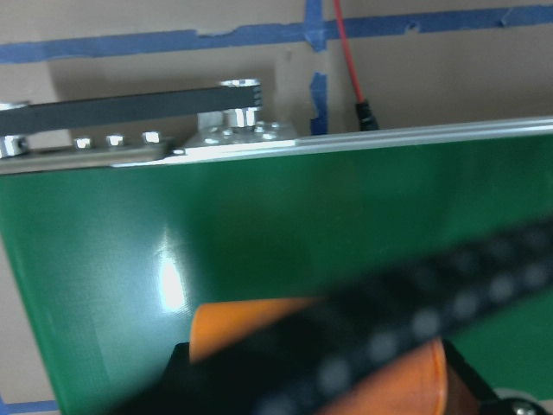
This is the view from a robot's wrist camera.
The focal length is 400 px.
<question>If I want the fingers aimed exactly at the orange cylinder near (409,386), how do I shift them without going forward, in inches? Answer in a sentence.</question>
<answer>To center the orange cylinder near (409,386) on the tool axis, the gripper moves 1.3 inches right and 0.1 inches down.</answer>
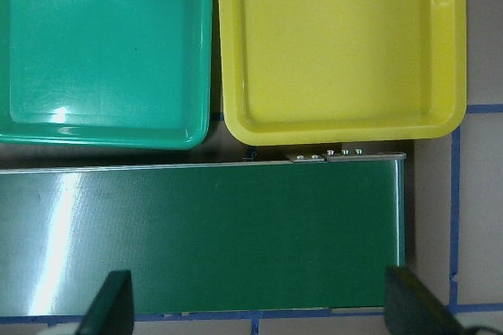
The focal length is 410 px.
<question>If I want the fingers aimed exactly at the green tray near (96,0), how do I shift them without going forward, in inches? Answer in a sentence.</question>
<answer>To center the green tray near (96,0) on the tool axis, the gripper moves 6.3 inches left and 6.8 inches up.</answer>
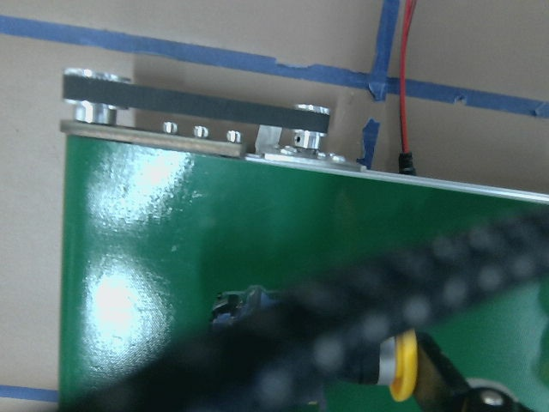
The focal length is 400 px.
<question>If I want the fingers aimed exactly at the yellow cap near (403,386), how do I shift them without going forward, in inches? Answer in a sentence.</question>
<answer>To center the yellow cap near (403,386) on the tool axis, the gripper moves 1.3 inches right and 0.2 inches down.</answer>
